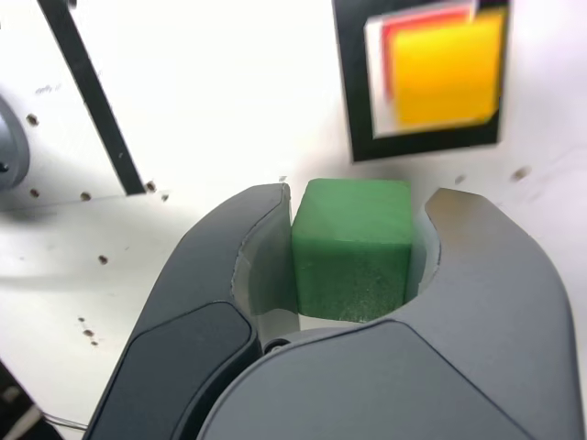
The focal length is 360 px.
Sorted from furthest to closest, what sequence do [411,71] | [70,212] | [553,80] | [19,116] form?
[70,212] → [19,116] → [553,80] → [411,71]

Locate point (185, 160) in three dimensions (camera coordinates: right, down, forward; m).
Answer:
(-0.081, -0.046, 0.277)

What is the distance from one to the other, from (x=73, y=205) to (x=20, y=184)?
1.97 inches

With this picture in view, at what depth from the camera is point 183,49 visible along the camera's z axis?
237mm

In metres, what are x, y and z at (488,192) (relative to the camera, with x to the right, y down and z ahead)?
(0.139, -0.020, 0.251)

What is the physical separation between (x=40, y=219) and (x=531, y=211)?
41.1cm

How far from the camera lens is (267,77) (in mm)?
237

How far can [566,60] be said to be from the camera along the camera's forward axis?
206mm

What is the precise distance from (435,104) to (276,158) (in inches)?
4.48

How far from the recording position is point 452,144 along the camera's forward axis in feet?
0.785

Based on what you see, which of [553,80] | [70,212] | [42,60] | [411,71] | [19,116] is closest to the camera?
[411,71]

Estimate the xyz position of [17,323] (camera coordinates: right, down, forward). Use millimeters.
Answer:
(-319, 120, 414)

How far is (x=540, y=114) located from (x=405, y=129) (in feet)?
0.267

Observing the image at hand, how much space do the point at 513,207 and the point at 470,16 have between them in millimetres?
131

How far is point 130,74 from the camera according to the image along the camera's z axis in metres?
0.251

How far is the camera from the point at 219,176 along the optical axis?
0.914 ft

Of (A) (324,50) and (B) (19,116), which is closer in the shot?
(A) (324,50)

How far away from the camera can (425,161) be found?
0.813 feet

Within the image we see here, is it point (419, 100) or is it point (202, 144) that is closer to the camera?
point (419, 100)

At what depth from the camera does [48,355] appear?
436 mm

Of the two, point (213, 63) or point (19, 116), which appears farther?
point (19, 116)

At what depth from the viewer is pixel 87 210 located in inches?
12.43

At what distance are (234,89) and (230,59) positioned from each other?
0.019m
